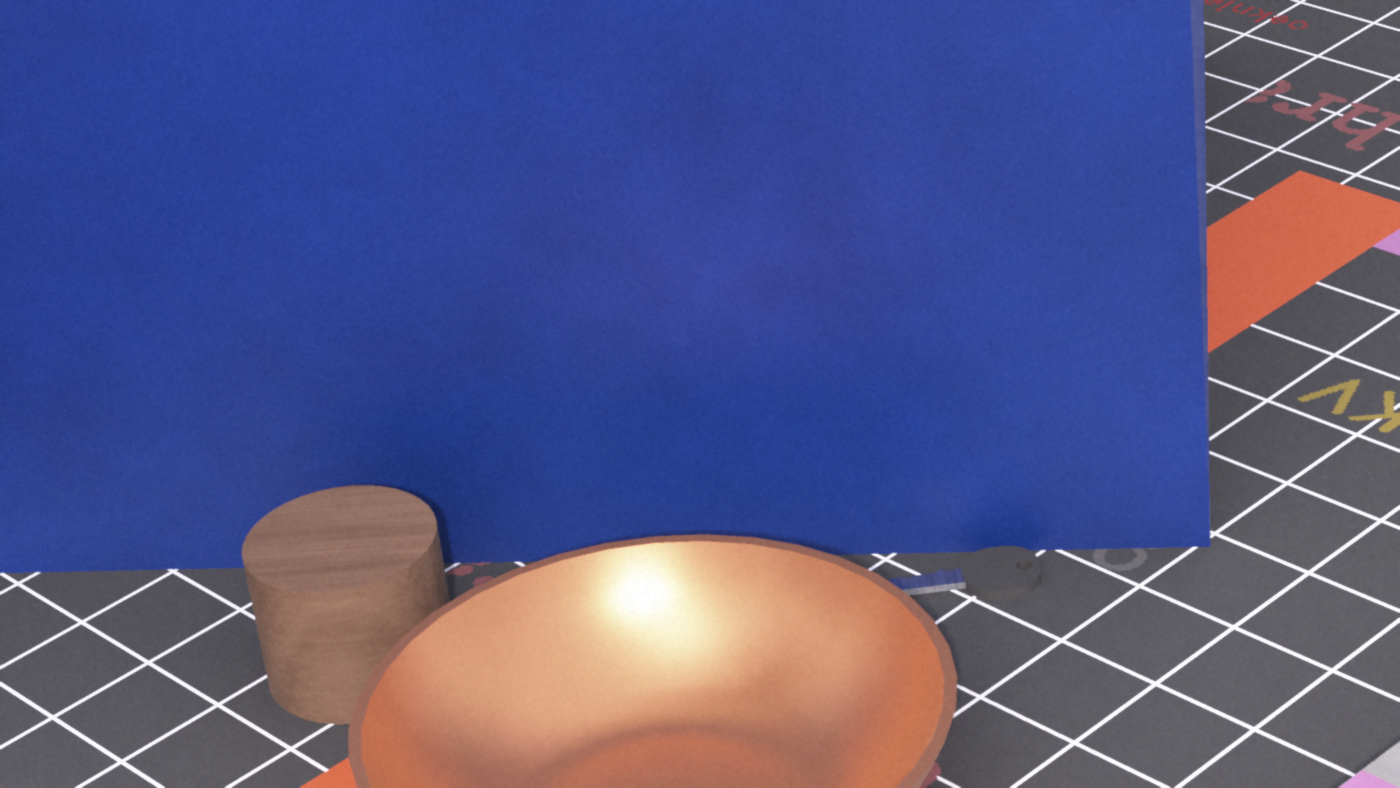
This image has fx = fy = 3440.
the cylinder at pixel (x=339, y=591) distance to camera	82.5cm
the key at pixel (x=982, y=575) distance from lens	86.6cm
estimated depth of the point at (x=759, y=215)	83.8cm
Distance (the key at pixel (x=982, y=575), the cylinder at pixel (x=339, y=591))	16.3cm
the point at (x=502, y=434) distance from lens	88.0cm
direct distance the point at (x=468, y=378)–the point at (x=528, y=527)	4.6cm
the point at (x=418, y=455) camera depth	88.6cm
